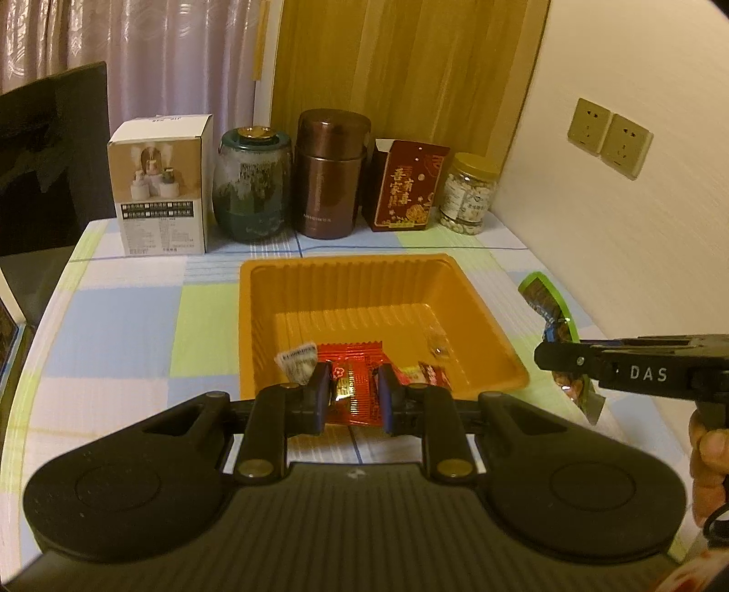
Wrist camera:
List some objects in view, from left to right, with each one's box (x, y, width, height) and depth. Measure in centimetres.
1. white brown cardboard box: [108, 115, 106, 140], 36.5 cm
2. dark green jar: [213, 126, 78, 116], 44.6 cm
3. orange plastic tray: [239, 255, 290, 144], 45.4 cm
4. white snack packet: [275, 342, 43, 43], 33.4 cm
5. brown thermos: [292, 108, 79, 131], 46.1 cm
6. dark red box: [362, 139, 87, 92], 53.8 cm
7. plastic jar: [438, 153, 60, 82], 57.8 cm
8. wall power socket: [567, 98, 45, 57], 45.3 cm
9. wall power socket: [601, 114, 52, 65], 38.5 cm

